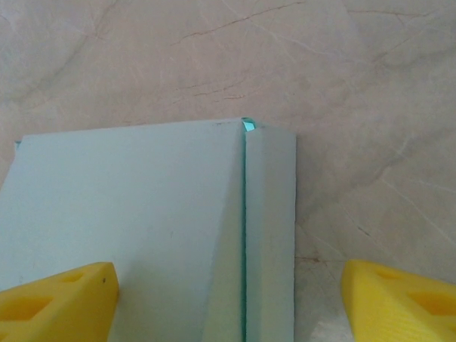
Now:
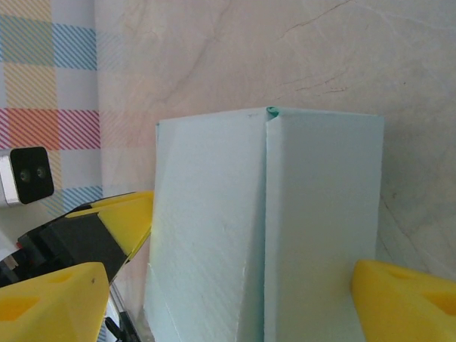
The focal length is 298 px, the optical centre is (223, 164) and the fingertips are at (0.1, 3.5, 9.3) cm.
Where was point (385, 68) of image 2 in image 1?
[277, 80]
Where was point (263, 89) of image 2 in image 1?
[157, 93]
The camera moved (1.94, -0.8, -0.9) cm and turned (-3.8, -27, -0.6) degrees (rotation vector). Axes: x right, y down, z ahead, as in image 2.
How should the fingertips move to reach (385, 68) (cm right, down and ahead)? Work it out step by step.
Same point in image 1: (277, 80)
Lens distortion: small
With the camera's turn undone = (277, 80) rotated by (3.8, 27, 0.6) degrees = (455, 36)
Disparity in x = 455 − 385 = 70 px
Pixels from centre = 455 − 223 = 232 px
Depth = (focal length × move right − pixels from centre × move ahead) / disparity = (298 × 1.94 − 232 × (-0.9)) / 70 = (578.12 − (-208.8)) / 70 = 786.92 / 70 = 11.2 cm
Right of the camera = (x − centre x) × depth / focal length = (385 − 223) × 11.2 / 298 = 6.1 cm
Down from the camera = (y − centre y) × depth / focal length = (68 − 164) × 11.2 / 298 = -3.6 cm
From the fingertips = (right, down, depth) − fingertips = (6.1, -3.6, 11.2) − (0.1, 3.5, 9.3) = (6.0, -7.1, 1.9) cm
Between the fingers? no
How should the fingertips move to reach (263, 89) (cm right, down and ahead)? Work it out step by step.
Same point in image 1: (157, 93)
Lens distortion: small
With the camera's turn undone = (157, 93) rotated by (3.8, 27, 0.6) degrees = (301, 71)
Disparity in x = 301 − 263 = 38 px
Pixels from centre = 301 − 223 = 78 px
Depth = (focal length × move right − pixels from centre × move ahead) / disparity = (298 × 1.94 − 78 × (-0.9)) / 38 = (578.12 − (-70.2)) / 38 = 648.32 / 38 = 17.1 cm
Right of the camera = (x − centre x) × depth / focal length = (263 − 223) × 17.1 / 298 = 2.3 cm
Down from the camera = (y − centre y) × depth / focal length = (89 − 164) × 17.1 / 298 = -4.3 cm
From the fingertips = (right, down, depth) − fingertips = (2.3, -4.3, 17.1) − (0.1, 3.5, 9.3) = (2.2, -7.8, 7.8) cm
Between the fingers? no
